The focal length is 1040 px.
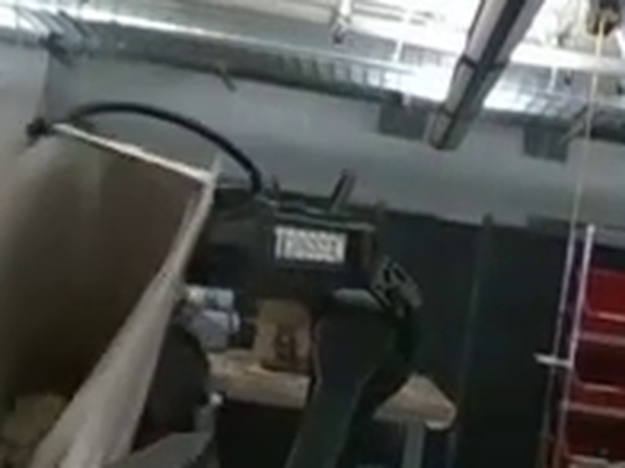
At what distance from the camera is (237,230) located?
2.046 feet

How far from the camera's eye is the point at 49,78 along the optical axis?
5.516 metres

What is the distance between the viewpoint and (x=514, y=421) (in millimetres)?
4455

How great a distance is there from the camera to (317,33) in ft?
16.513

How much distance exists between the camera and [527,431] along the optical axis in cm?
443.4

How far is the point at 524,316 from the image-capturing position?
4635 millimetres

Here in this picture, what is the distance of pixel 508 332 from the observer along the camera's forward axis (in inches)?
181.72

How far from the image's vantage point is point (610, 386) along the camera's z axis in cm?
446.1

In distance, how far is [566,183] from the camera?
202.05 inches
